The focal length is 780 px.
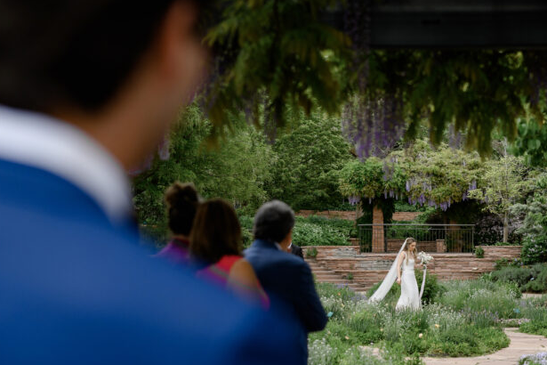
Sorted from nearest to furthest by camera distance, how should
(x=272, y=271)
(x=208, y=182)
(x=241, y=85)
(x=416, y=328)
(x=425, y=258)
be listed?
(x=241, y=85), (x=272, y=271), (x=416, y=328), (x=425, y=258), (x=208, y=182)

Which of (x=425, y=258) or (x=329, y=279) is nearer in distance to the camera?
(x=425, y=258)

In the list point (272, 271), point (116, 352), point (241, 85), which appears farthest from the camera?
point (272, 271)

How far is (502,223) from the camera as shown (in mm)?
31998

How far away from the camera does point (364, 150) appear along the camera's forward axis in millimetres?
5711

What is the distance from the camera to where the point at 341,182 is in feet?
104

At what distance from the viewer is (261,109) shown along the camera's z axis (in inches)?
205

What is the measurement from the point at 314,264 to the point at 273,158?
7588mm

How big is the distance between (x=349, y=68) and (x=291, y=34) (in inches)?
37.3

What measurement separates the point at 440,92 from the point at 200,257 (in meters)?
1.67

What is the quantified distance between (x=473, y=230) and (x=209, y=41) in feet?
89.5

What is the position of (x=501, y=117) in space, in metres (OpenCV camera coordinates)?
(1.38, -0.39, 4.63)

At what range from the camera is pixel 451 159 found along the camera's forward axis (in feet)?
87.5

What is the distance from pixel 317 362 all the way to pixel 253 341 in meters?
9.73

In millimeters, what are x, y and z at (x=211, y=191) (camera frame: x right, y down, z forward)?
(-1877, 275, 24012)

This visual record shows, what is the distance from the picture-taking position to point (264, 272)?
188 inches

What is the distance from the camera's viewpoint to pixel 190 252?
178 inches

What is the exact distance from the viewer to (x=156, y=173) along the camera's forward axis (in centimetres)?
2202

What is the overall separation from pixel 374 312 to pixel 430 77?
11274 mm

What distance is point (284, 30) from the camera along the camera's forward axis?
146 inches

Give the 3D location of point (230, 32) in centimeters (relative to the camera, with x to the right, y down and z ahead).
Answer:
(-21, -73, 378)

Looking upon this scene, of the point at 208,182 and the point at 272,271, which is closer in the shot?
the point at 272,271
